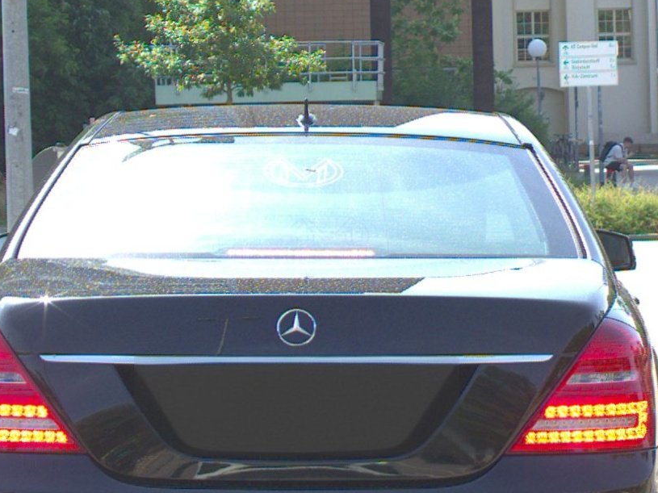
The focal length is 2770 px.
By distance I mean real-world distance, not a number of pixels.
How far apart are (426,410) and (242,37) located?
4237 cm

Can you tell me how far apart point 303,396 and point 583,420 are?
2.03ft

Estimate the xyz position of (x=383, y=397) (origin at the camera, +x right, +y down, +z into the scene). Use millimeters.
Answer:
(120, 330, 6095)

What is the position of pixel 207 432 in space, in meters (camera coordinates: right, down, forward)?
(-0.26, 0.40, 6.03)

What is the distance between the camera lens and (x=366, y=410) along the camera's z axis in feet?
19.9

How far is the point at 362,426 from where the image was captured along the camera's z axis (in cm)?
613

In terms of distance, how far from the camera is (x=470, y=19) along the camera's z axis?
75.5 metres

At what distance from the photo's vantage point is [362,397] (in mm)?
6091

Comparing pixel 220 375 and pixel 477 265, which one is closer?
pixel 220 375

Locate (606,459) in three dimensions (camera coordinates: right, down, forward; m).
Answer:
(0.61, 0.46, 6.06)

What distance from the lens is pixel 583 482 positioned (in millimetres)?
6041

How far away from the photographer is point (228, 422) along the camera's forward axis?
6.05 metres

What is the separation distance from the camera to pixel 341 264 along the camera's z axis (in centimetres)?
645

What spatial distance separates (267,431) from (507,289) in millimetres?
612

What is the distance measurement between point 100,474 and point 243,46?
42279mm

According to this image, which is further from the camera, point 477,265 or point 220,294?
point 477,265

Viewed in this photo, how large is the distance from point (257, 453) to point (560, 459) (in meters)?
0.66

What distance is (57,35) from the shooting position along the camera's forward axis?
60.7 m

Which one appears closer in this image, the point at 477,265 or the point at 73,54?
the point at 477,265

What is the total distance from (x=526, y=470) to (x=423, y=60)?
65.1m

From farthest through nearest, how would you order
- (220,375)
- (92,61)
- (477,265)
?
(92,61) → (477,265) → (220,375)

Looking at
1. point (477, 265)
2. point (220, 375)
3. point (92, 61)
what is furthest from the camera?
point (92, 61)

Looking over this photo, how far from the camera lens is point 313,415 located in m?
5.91
